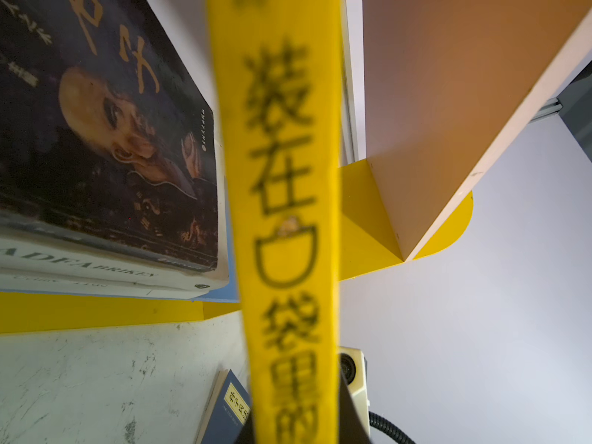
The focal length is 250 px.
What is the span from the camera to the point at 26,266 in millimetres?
122

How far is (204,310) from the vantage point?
1.626 feet

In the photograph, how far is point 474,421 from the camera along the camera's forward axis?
1.765 feet

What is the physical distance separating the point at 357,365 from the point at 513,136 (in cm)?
19.1

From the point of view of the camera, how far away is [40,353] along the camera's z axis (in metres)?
0.258

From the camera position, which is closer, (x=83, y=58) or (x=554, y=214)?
(x=83, y=58)

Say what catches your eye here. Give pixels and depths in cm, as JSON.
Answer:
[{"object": "white book", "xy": [71, 265], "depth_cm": 13.2}]

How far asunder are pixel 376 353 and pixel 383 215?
0.370 metres

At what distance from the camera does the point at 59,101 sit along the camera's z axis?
106 millimetres

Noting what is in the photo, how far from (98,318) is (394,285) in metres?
0.602

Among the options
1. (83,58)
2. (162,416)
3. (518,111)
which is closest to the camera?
(518,111)

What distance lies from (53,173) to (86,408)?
304mm

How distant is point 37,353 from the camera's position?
0.255m

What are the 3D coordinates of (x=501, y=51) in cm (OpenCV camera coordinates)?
(8.0, -6.2, 9.4)

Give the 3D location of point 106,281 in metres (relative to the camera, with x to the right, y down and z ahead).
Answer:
(-0.121, 0.035, 0.164)

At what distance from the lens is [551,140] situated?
2.052 ft

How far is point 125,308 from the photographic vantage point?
343mm

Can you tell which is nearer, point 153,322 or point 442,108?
point 442,108
